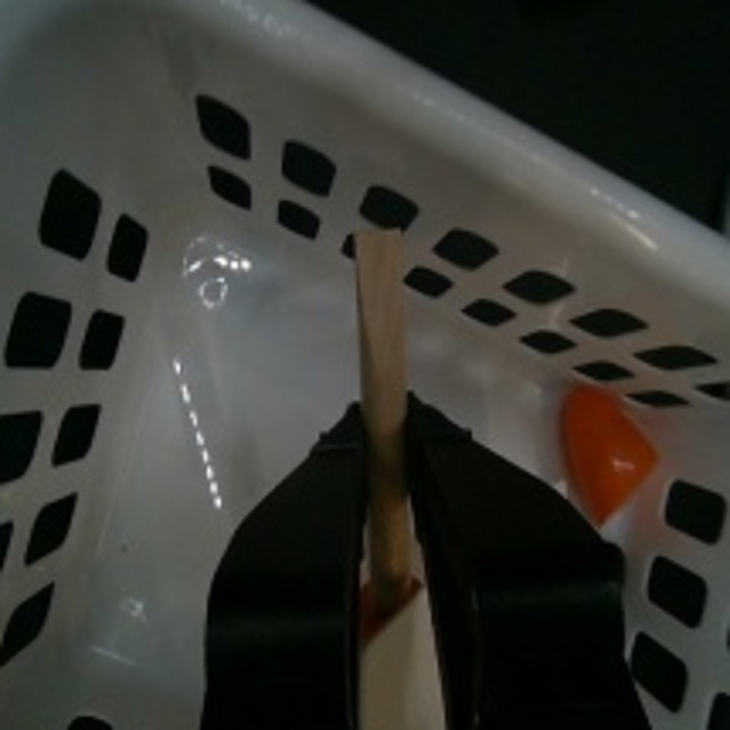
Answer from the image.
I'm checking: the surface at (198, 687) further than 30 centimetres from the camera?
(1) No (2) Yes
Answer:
1
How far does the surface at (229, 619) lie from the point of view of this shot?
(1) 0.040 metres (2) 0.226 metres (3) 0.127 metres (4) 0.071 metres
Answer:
4
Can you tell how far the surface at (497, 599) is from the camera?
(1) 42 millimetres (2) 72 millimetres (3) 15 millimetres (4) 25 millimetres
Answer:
2
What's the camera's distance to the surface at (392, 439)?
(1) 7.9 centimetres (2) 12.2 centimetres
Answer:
2
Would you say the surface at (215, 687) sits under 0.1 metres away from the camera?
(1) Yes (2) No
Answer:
1
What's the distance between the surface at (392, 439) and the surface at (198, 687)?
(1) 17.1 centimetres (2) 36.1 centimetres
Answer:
1
